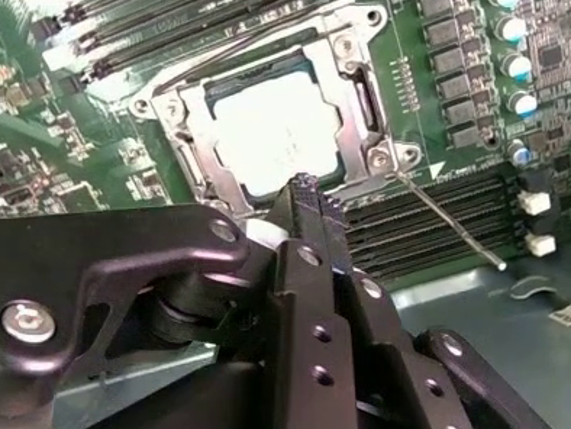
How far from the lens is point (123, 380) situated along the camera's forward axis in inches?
11.15

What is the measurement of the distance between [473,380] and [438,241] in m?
0.150

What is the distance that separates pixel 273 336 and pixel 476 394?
4.1 centimetres

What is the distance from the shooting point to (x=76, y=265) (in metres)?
0.083

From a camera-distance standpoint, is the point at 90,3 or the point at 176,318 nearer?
the point at 176,318

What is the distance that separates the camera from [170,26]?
0.212m

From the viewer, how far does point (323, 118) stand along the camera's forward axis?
8.78 inches

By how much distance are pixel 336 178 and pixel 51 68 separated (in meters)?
0.115

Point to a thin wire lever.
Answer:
[452, 219]

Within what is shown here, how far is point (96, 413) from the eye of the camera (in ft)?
0.879

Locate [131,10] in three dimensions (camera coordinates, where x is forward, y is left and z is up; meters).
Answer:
(0.209, 0.056, 0.073)

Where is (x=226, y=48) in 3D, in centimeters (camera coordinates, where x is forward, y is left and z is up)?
(21.6, 2.2, 6.1)

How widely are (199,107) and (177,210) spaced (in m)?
0.118

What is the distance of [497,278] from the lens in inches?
10.07

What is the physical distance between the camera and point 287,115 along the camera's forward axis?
8.73 inches

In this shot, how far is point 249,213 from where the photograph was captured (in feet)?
0.794

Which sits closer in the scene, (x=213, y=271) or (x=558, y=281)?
(x=213, y=271)

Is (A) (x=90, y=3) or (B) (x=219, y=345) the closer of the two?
(B) (x=219, y=345)
